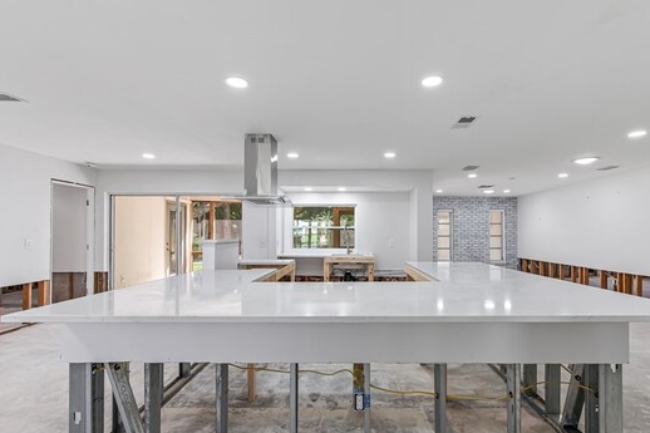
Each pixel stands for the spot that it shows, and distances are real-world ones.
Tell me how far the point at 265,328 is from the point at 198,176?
547 centimetres

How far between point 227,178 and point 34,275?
3050mm

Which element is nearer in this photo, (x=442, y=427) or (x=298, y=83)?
(x=442, y=427)

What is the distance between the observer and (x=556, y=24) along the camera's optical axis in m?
1.96

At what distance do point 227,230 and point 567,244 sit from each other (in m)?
8.16

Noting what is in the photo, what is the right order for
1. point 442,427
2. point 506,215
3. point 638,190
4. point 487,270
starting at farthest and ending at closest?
point 506,215 → point 638,190 → point 487,270 → point 442,427

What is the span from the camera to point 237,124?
4.02 meters

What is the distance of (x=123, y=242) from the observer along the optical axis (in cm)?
764

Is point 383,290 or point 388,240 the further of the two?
point 388,240

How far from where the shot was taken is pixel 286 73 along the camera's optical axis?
2.70m

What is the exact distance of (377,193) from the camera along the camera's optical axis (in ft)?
27.7

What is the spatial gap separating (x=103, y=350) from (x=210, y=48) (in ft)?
5.87

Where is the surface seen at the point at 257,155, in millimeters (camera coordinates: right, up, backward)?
(-742, 687, -4344)

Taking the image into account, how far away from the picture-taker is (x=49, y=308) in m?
2.01

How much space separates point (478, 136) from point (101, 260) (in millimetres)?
6426

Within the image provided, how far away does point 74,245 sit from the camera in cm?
691

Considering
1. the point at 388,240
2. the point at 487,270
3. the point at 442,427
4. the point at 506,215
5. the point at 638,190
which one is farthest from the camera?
the point at 506,215

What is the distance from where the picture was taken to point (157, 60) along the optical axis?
254 centimetres

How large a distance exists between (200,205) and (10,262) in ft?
15.1

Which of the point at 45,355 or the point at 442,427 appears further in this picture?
the point at 45,355

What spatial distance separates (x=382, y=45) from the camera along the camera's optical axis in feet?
7.40

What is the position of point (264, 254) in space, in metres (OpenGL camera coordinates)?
(-1.19, -0.75, -7.61)

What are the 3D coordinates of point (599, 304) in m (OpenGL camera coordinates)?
(1.45, -0.46, -1.91)
